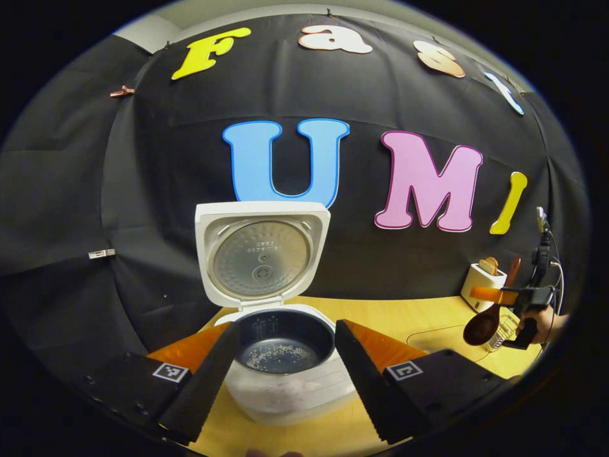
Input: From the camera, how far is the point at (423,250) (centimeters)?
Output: Approx. 57.3 cm.
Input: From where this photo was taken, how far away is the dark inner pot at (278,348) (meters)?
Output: Approx. 0.388 m.
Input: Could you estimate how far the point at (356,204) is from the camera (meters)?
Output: Approx. 0.528 m.
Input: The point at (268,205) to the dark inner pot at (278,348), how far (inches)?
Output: Approx. 14.0 in.
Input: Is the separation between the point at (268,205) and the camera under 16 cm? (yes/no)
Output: No.
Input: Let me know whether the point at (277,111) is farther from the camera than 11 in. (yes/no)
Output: Yes.
